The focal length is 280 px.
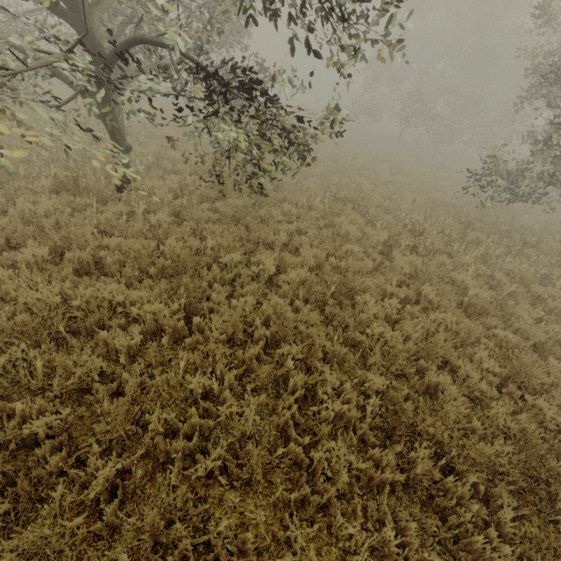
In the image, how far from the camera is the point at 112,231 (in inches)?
245

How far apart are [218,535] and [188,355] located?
2177mm

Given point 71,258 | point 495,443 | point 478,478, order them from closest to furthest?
point 478,478
point 495,443
point 71,258

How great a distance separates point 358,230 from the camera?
8.72 meters

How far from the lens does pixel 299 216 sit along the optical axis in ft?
30.5

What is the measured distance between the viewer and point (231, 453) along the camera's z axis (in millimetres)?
3332

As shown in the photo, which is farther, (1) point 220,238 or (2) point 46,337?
(1) point 220,238

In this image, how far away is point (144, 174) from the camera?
359 inches

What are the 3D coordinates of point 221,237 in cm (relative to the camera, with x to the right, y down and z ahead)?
(-136, -100, 646)

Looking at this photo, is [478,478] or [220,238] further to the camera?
[220,238]

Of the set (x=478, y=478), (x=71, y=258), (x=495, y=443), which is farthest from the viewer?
(x=71, y=258)

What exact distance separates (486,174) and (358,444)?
37.6 feet

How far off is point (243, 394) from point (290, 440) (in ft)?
2.88

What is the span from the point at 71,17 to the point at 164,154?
534cm

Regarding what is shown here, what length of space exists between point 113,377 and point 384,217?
29.2 ft

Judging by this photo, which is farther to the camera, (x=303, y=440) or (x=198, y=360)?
(x=198, y=360)

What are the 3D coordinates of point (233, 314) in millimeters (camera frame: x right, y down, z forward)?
(-763, 549, 4566)

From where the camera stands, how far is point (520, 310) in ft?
19.9

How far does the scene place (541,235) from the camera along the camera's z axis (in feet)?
37.0

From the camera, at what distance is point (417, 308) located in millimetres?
5844

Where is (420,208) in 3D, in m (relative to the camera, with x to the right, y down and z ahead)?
(5.53, -2.86, 11.10)

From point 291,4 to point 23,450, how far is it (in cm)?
661

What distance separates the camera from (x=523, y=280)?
791 cm
